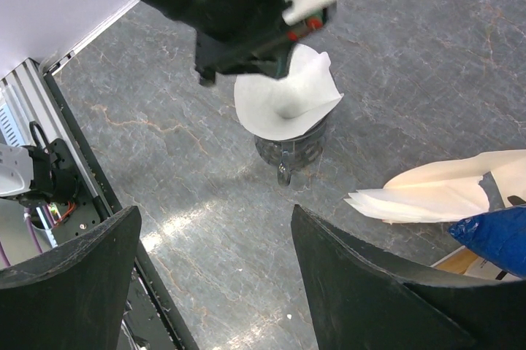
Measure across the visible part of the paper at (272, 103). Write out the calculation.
Real size ≈ 10.3 cm
Opposite edges: (240, 121), (329, 73)
Size in the image = √((329 - 240)² + (121 - 73)²) = 101 px
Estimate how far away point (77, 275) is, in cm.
8.4
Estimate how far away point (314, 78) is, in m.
0.34
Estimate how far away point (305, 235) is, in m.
0.12
